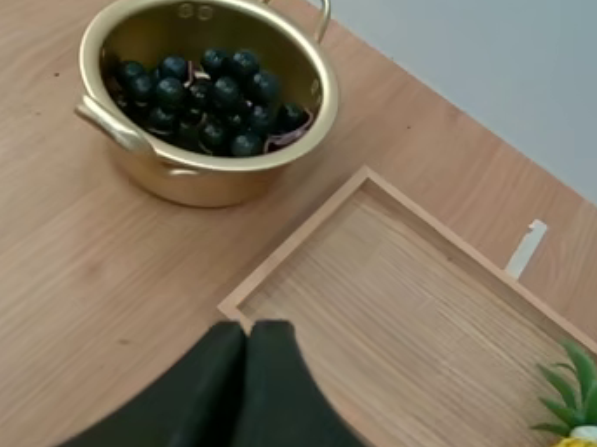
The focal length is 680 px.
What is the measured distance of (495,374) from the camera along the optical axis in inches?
16.94

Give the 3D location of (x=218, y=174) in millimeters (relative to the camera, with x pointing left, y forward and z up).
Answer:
(47, 402, 29)

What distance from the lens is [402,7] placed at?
55.7cm

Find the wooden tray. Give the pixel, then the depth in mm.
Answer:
(437, 341), 433 mm

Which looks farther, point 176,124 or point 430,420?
point 176,124

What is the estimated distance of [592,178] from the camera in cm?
54.4

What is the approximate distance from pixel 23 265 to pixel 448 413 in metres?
0.262

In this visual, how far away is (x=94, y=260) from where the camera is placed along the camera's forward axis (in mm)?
411

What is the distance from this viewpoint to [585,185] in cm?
55.3

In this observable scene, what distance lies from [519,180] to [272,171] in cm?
23.4

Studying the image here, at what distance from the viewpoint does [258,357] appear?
10.3 cm

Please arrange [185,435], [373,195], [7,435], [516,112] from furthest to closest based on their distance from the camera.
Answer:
1. [516,112]
2. [373,195]
3. [7,435]
4. [185,435]

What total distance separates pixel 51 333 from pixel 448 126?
1.154ft

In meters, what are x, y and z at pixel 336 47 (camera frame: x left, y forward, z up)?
(-0.034, 0.584, 0.155)

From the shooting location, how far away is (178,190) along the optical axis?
16.71 inches

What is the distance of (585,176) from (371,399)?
11.14 inches

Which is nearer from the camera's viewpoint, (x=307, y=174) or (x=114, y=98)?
(x=114, y=98)

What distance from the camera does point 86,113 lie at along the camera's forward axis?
0.362 meters
